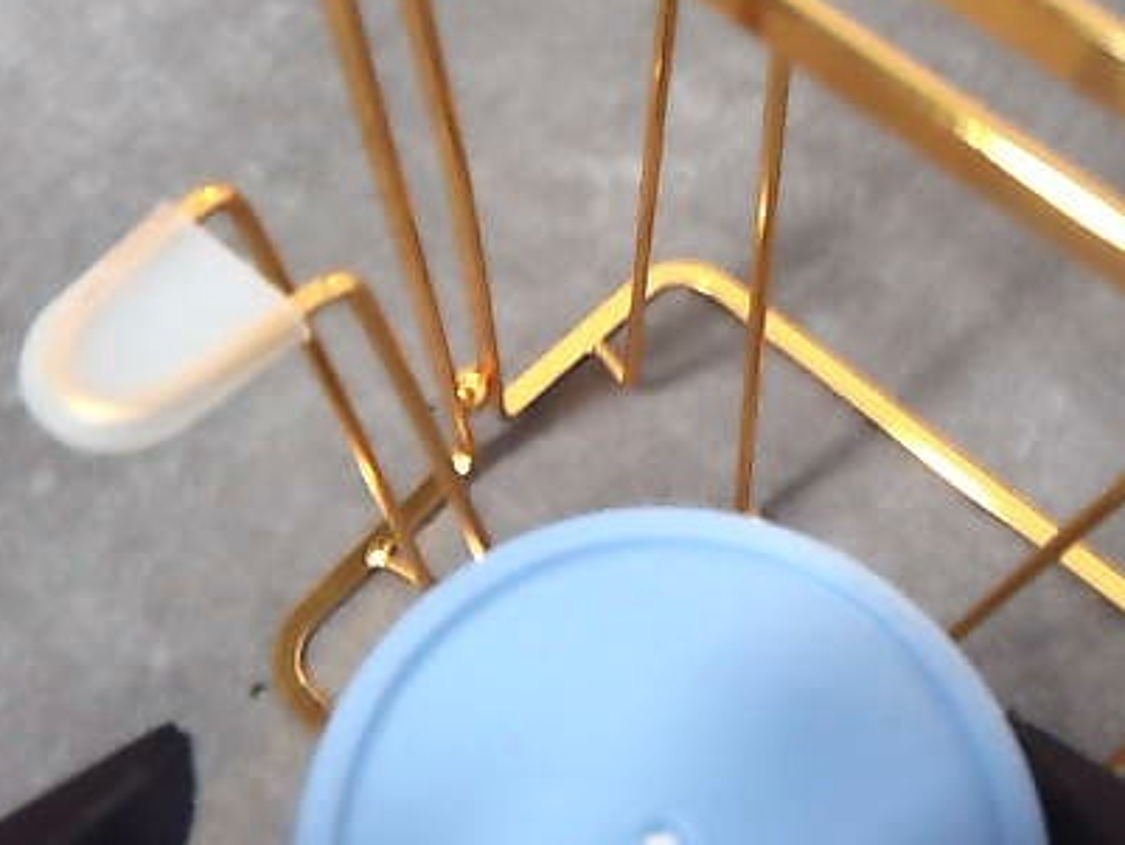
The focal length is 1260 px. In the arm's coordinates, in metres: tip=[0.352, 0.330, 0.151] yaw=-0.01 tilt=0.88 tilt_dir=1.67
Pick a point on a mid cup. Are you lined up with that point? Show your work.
Mid cup: at (671, 829)
Going straight down, the gripper lands at: (596, 763)
Error right in the image ~ 0.008 m
Error up in the image ~ -0.013 m
Image right, in the arm's axes = (cos(yaw), sin(yaw)) = (cos(-0.01), sin(-0.01)) = (1.000, -0.010)
Image up, in the arm's axes = (-sin(yaw), cos(yaw)) = (0.010, 1.000)
Move = error right * image right + error up * image up = 0.008 * (1.000, -0.010) + (-0.013) * (0.010, 1.000) = (0.008, -0.013) m
Goal = tip + move = (0.352, 0.330) + (0.008, -0.013) = (0.360, 0.317) m
Length of the move = sqrt(0.008**2 + (-0.013)**2) = 0.015 m
Lined up (within 0.02 m)? 0.015 < 0.02, so yes
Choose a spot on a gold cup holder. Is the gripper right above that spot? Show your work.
Gold cup holder: at (997, 141)
Going straight down, the gripper lands at: (596, 763)
Error right in the image ~ 0.033 m
Error up in the image ~ 0.027 m
Image right, in the arm's axes = (cos(yaw), sin(yaw)) = (cos(-0.01), sin(-0.01)) = (1.000, -0.010)
Image up, in the arm's axes = (-sin(yaw), cos(yaw)) = (0.010, 1.000)
Move = error right * image right + error up * image up = 0.033 * (1.000, -0.010) + 0.027 * (0.010, 1.000) = (0.033, 0.027) m
Goal = tip + move = (0.352, 0.330) + (0.033, 0.027) = (0.385, 0.357) m
Length of the move = sqrt(0.033**2 + 0.027**2) = 0.043 m
Lined up (within 0.02 m)? 0.043 >= 0.02, so no
